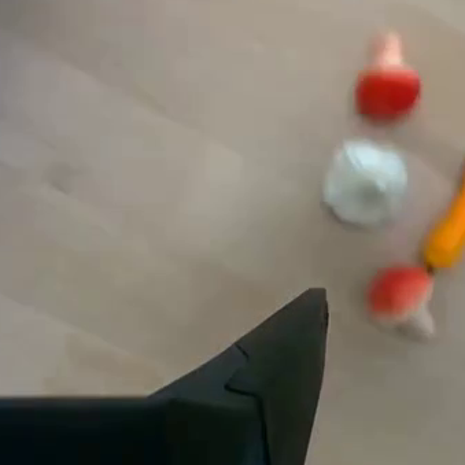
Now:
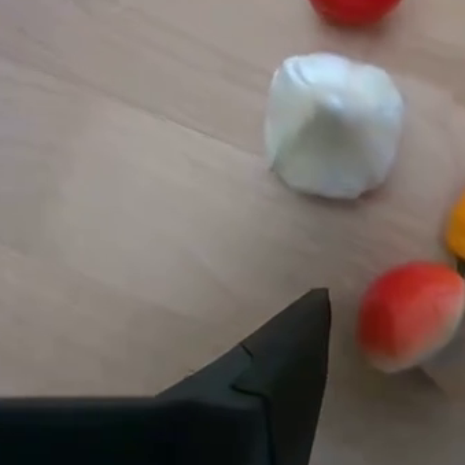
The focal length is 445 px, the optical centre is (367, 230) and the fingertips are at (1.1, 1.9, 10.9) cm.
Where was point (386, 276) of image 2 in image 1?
[387, 272]
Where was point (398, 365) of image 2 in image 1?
[393, 321]
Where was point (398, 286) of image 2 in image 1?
[396, 278]
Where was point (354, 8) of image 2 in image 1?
[384, 112]
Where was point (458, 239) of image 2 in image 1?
[430, 254]
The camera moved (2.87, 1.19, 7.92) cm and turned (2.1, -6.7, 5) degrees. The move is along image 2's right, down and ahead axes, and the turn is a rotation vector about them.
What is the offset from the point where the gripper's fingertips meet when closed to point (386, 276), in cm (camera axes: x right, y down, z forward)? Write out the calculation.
In image 1: (387, 272)
Lens distortion: small
Corrected for the turn = (387, 272) rotated by (-2.1, 6.7, -5) degrees = (444, 285)
Disparity in x = 444 - 386 = 58 px
Pixels from centre = 444 - 367 = 77 px
Depth = (focal length * move right - pixels from centre * move ahead) / disparity = (445 * 2.87 - 77 * 7.92) / 58 = (1277.15 - 609.84) / 58 = 667.31 / 58 = 11.5 cm
Right of the camera = (x - centre x) * depth / focal length = (386 - 367) * 11.5 / 445 = 0.5 cm
Down from the camera = (y - centre y) * depth / focal length = (276 - 230) * 11.5 / 445 = 1.2 cm
From the fingertips = (right, down, depth) - fingertips = (0.5, 1.2, 11.5) - (1.1, 1.9, 10.9) = (-0.6, -0.7, 0.6) cm
Between the fingers? maybe
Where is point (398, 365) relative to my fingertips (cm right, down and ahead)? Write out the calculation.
In image 1: (393, 321)
Lens distortion: small
Corrected for the turn = (393, 321) rotated by (-2.1, 6.7, -5) degrees = (455, 335)
Disparity in x = 455 - 398 = 57 px
Pixels from centre = 455 - 367 = 88 px
Depth = (focal length * move right - pixels from centre * move ahead) / disparity = (445 * 2.87 - 88 * 7.92) / 57 = (1277.15 - 696.96) / 57 = 580.19 / 57 = 10.2 cm
Right of the camera = (x - centre x) * depth / focal length = (398 - 367) * 10.2 / 445 = 0.7 cm
Down from the camera = (y - centre y) * depth / focal length = (365 - 230) * 10.2 / 445 = 3.1 cm
From the fingertips = (right, down, depth) - fingertips = (0.7, 3.1, 10.2) - (1.1, 1.9, 10.9) = (-0.4, 1.2, -0.7) cm
Between the fingers? yes
